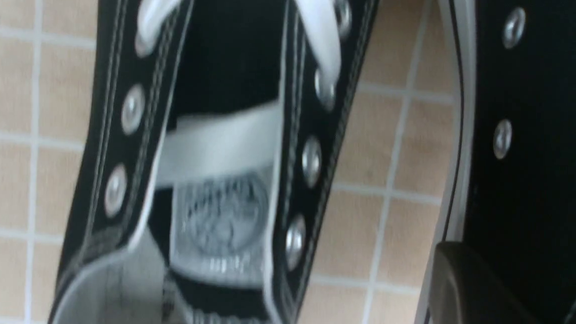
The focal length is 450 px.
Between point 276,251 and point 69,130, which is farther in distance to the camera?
point 69,130

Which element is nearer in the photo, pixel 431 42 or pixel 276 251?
pixel 276 251

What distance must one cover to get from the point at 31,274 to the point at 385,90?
0.553 ft

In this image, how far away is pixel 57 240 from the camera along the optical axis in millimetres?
194

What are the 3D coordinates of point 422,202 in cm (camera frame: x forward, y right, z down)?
(18.3, 5.4, 1.6)

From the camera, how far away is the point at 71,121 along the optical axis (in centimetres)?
18.6

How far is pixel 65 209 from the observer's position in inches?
7.51

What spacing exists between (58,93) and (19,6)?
0.120 ft

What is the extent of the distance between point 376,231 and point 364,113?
0.048 meters

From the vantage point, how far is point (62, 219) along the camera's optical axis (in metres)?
0.192

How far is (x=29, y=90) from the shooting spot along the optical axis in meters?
0.185

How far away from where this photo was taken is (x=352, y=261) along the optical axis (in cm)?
18.8

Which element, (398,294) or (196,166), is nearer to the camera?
(196,166)

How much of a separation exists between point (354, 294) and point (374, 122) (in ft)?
0.239

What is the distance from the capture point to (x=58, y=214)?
0.630 ft

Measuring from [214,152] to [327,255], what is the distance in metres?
0.106

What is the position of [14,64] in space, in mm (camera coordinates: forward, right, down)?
(184, -111, -40)

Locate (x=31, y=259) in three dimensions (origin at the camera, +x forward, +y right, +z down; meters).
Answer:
(0.195, -0.111, 0.042)

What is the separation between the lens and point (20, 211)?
193 millimetres

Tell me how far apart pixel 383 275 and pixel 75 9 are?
16.3 centimetres

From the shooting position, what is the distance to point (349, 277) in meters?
0.189
